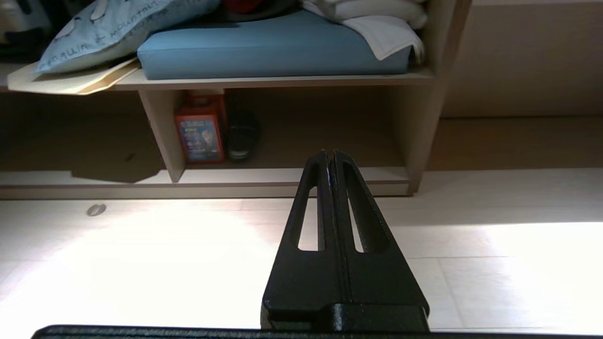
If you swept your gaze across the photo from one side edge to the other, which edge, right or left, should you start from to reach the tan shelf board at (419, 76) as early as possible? Right.
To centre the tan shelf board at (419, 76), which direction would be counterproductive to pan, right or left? Left.
